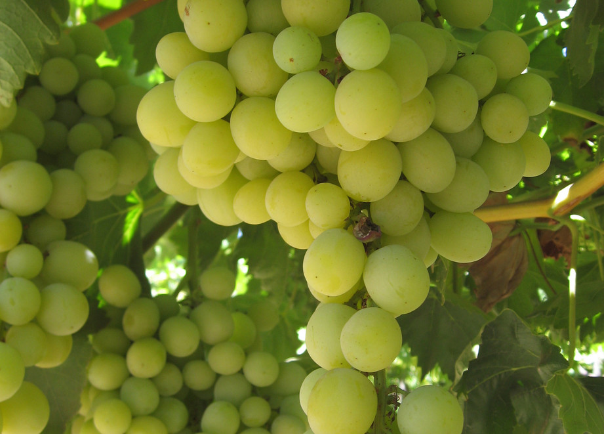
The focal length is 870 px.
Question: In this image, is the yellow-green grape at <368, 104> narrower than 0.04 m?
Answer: Yes

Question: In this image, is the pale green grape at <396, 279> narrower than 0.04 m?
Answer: Yes

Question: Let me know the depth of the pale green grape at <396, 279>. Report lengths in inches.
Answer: 10.1 in

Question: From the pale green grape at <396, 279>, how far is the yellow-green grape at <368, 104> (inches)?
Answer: 2.1 in

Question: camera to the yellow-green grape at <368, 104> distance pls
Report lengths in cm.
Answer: 25.8 cm

